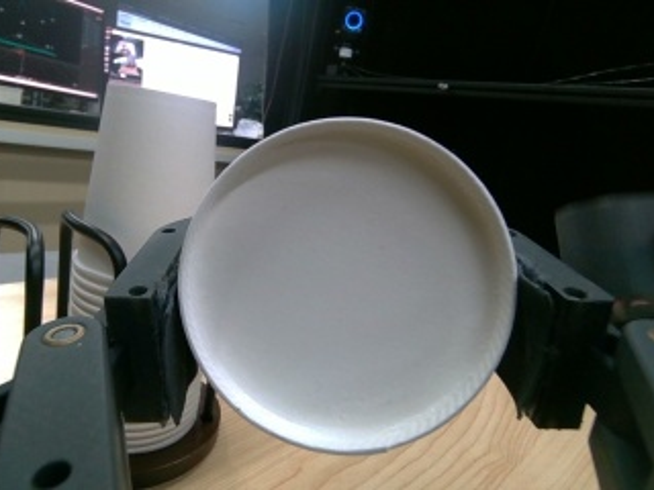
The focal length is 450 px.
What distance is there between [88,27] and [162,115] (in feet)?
6.188

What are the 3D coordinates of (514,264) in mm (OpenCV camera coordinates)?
(34, 4, 85)

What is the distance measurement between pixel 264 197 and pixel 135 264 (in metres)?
0.029

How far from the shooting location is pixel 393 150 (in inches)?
3.50

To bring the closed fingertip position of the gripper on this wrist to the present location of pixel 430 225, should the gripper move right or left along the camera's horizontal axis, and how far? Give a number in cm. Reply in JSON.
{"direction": "right", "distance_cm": 2.1}

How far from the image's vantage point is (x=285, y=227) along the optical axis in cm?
8.9

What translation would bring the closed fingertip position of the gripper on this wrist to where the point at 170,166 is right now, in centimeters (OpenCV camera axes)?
(-7.2, -4.4, 8.7)

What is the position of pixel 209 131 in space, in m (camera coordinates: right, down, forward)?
(-0.059, -0.057, 0.219)

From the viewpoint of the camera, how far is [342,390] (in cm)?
8.5

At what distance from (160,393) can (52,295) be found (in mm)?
408

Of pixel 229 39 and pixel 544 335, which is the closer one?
pixel 544 335

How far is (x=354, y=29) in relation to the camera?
54.35 inches

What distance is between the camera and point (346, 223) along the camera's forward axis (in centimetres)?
9.0

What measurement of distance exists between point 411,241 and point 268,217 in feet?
0.095

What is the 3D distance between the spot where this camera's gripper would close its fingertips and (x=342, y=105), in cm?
132.9

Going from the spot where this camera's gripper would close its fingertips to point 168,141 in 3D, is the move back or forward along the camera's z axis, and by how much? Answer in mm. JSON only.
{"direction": "forward", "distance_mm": 84}

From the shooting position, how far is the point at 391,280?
8.9cm

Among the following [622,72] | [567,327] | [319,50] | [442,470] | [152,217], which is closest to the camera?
[567,327]

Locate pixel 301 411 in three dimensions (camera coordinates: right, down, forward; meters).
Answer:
(-0.005, 0.031, 0.083)

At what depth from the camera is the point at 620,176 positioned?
3.127 ft

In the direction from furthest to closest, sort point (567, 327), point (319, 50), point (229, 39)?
point (229, 39) > point (319, 50) > point (567, 327)

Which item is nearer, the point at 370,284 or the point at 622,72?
the point at 370,284

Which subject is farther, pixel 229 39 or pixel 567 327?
pixel 229 39

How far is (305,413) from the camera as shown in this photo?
0.274ft

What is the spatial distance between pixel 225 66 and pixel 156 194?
224.1 centimetres

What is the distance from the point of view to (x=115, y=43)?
176.9 centimetres
